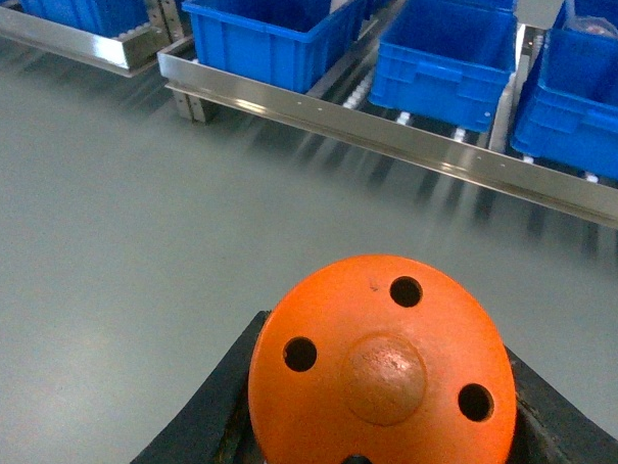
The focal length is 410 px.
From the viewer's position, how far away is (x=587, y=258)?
120.0 cm

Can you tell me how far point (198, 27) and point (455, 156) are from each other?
2.367ft

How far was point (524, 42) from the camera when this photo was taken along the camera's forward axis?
152.6cm

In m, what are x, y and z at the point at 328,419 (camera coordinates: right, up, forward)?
(0.003, -0.031, 0.067)

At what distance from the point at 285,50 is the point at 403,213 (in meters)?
0.602

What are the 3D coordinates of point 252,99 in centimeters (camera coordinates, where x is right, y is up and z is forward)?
(-15.2, 35.9, 111.8)

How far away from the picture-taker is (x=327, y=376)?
6.8cm

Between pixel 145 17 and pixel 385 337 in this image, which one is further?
pixel 145 17

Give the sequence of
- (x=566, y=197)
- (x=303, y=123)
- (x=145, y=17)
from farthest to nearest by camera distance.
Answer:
(x=145, y=17) → (x=303, y=123) → (x=566, y=197)

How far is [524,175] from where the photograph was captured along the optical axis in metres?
0.942

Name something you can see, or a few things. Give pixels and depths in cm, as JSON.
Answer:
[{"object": "orange cap", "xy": [382, 365], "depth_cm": 6.8}, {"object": "shelf rail", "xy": [397, 135], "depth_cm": 100.9}]

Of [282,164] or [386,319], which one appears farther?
[282,164]

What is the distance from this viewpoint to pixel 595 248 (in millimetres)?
1217

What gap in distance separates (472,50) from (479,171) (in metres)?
0.522

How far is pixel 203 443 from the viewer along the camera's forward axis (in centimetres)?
6.0

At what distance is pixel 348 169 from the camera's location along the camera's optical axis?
55.14 inches

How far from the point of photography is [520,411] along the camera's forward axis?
0.236 ft

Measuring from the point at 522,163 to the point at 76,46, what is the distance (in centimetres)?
129.7
